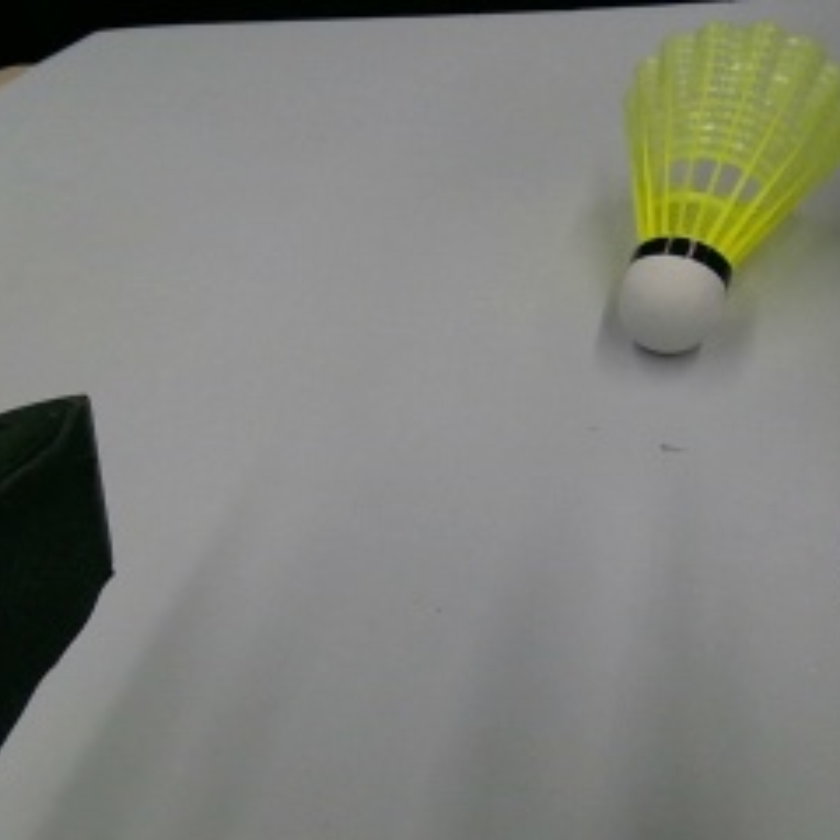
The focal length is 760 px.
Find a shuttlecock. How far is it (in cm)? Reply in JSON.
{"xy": [740, 110], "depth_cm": 19.8}
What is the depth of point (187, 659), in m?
0.165
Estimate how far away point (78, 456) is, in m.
0.083
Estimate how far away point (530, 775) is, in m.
0.139
